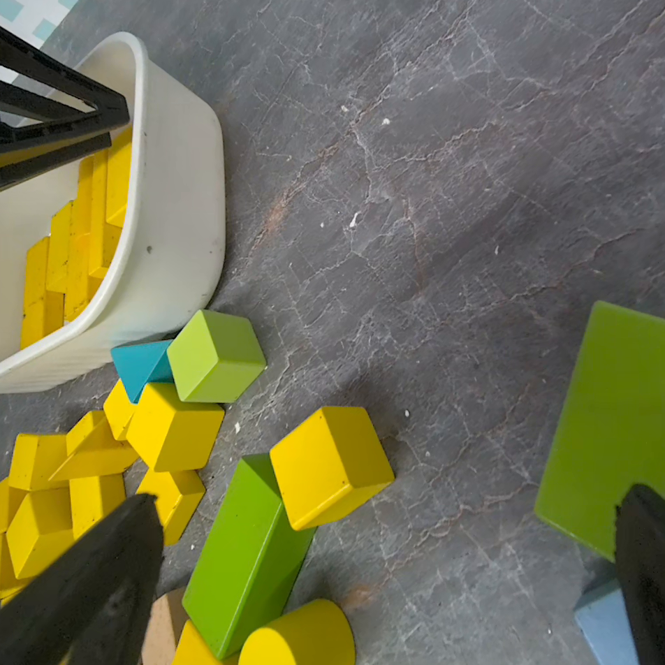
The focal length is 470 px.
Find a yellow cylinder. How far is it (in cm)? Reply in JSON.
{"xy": [297, 658], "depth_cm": 15.8}
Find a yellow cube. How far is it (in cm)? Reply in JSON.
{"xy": [330, 463], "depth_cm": 16.6}
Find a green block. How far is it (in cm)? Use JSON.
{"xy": [619, 443], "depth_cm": 12.0}
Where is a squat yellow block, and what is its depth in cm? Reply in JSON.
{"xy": [177, 487], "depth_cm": 22.8}
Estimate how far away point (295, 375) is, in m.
0.222
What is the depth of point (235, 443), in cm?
23.3
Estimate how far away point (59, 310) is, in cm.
35.6
